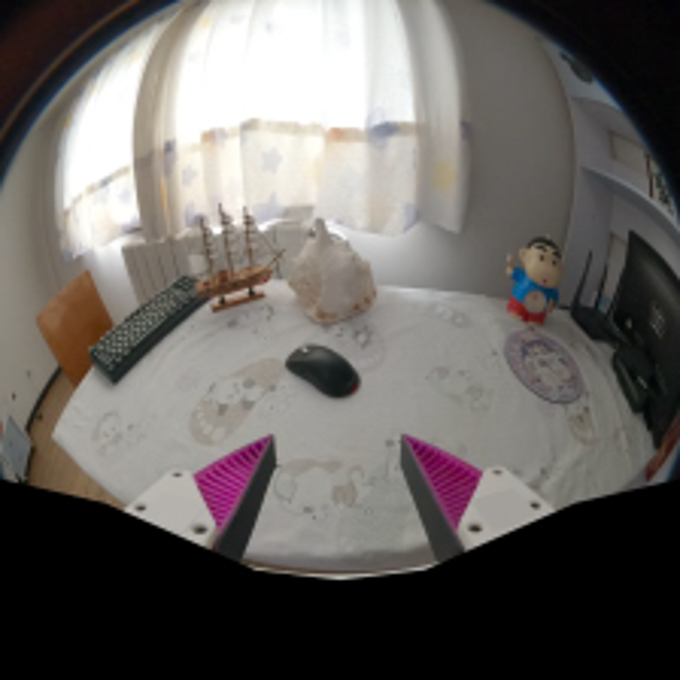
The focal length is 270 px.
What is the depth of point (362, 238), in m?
0.84
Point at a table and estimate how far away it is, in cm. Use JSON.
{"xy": [183, 426], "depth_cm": 32.7}
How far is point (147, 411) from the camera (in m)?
0.34
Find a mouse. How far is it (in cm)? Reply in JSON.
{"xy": [323, 371], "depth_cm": 40.1}
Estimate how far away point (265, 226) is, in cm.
74.7
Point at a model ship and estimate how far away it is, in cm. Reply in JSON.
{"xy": [235, 262], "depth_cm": 54.3}
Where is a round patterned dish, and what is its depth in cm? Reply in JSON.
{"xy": [547, 368], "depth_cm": 42.9}
